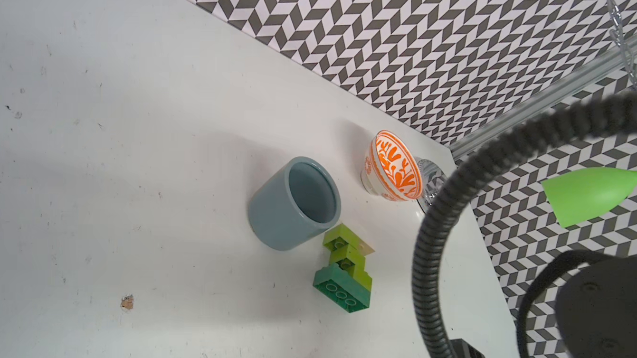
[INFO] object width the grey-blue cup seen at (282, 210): 7.1 cm
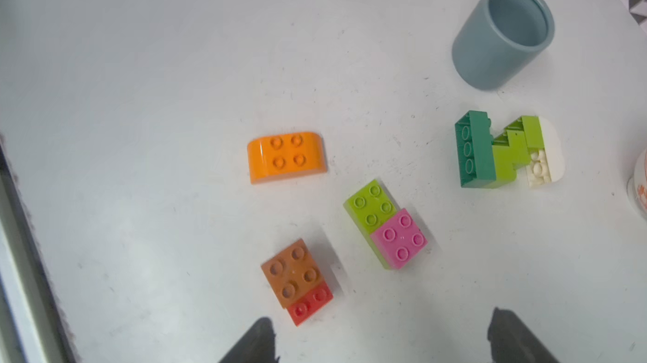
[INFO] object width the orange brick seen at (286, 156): 3.4 cm
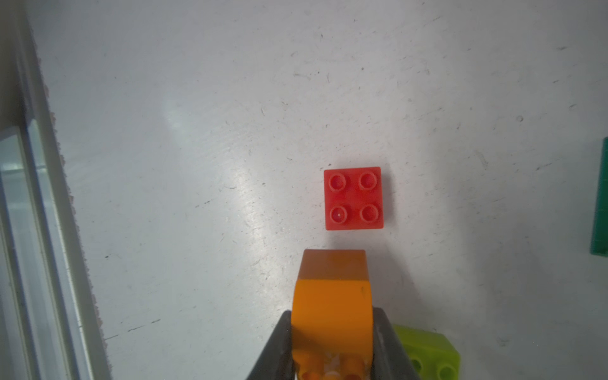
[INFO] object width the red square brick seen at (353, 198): 3.1 cm
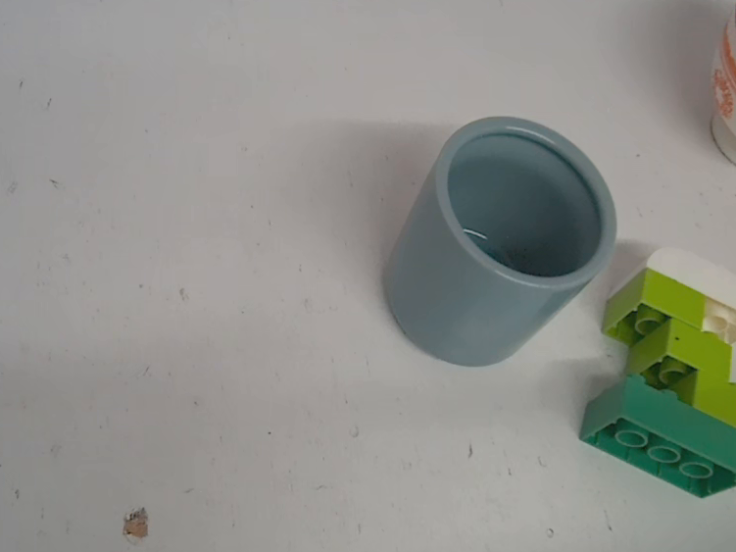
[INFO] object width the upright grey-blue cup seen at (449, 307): 7.1 cm
